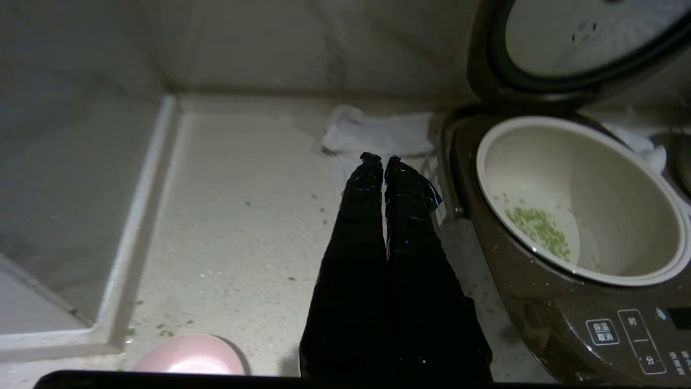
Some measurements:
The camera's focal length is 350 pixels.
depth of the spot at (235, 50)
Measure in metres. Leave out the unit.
0.573
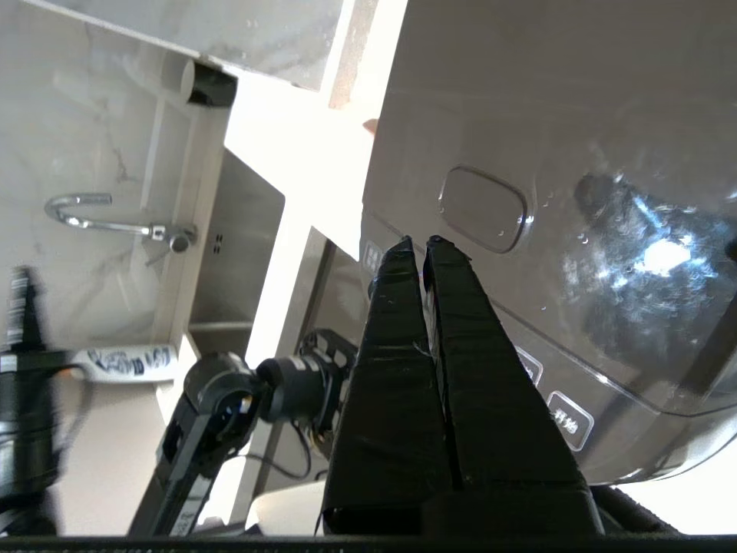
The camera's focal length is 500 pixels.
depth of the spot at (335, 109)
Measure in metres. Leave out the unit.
0.716
